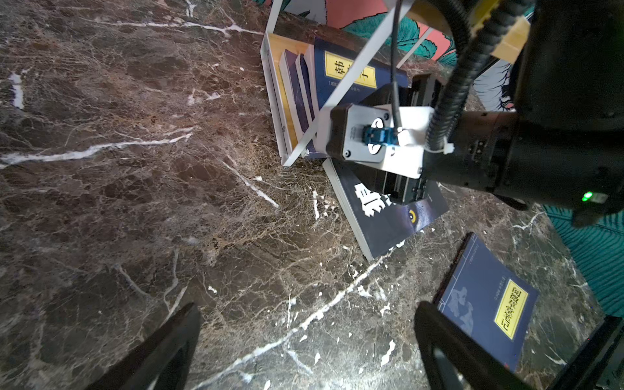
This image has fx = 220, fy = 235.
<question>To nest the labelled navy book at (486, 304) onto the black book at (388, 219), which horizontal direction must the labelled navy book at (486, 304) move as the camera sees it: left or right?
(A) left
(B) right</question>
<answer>(A)</answer>
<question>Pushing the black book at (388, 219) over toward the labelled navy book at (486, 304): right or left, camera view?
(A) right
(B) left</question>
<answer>(A)</answer>
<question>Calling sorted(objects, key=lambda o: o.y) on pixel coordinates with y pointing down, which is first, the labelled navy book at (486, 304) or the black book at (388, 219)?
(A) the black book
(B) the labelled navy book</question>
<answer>(A)</answer>
